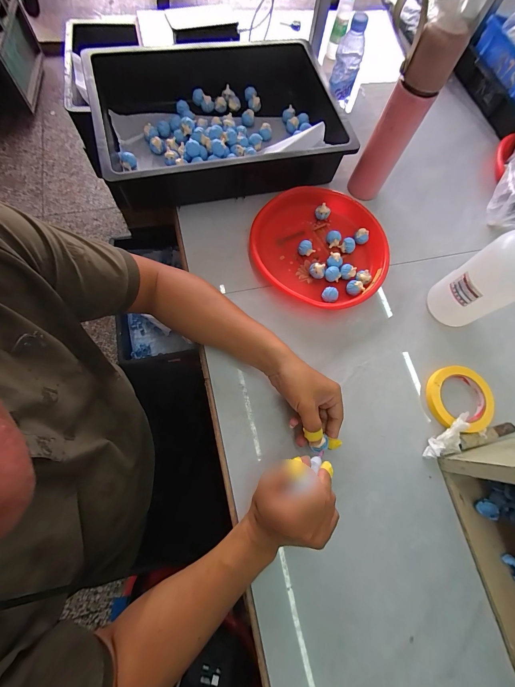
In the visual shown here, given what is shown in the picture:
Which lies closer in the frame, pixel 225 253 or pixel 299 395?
pixel 299 395

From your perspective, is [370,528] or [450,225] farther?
[450,225]

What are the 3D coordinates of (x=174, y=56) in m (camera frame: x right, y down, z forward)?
(-0.160, -0.553, 0.543)

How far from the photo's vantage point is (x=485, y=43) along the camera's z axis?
665 mm

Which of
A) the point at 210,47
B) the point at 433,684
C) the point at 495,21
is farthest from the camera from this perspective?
the point at 495,21

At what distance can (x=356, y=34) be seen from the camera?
1.809ft

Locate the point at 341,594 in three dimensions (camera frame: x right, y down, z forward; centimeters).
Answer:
(11.4, 34.1, 38.2)

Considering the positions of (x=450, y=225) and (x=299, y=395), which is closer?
(x=299, y=395)

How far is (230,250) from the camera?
21.00 inches

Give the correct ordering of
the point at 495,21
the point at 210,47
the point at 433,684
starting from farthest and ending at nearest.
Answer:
the point at 495,21 → the point at 210,47 → the point at 433,684

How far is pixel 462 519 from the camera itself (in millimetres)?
418

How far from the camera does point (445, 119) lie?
2.217 feet

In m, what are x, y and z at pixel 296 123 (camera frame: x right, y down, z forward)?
(0.083, -0.469, 0.601)

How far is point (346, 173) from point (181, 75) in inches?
15.24

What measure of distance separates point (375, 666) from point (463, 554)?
189mm

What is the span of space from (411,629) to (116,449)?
468 mm

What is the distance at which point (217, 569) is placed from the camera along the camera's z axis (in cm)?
34.5

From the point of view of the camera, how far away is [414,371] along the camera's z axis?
1.610 feet

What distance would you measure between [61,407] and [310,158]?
53.7 cm

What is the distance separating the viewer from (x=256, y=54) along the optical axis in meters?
0.578

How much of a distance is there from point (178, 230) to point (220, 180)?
12.0cm

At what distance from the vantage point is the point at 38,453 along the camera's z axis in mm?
256

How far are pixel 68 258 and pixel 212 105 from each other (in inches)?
19.74
